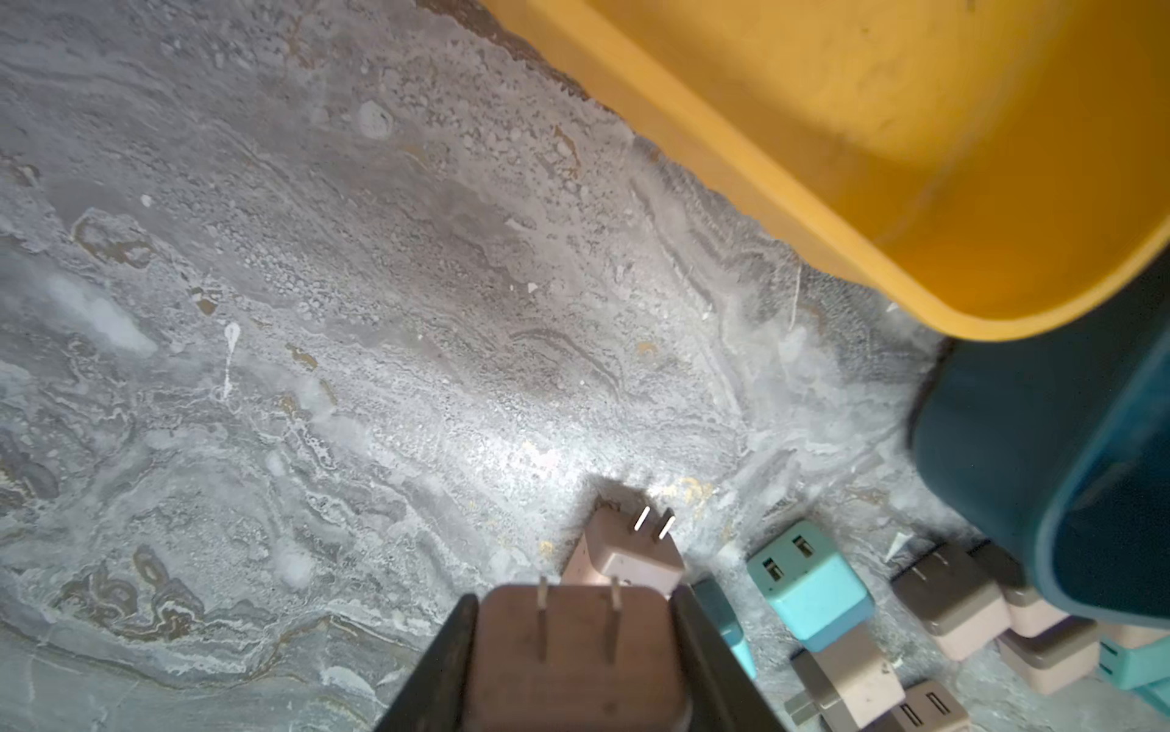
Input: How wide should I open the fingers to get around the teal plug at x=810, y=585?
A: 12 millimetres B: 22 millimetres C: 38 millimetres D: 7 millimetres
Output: C
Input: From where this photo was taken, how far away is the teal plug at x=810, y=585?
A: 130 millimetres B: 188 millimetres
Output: B
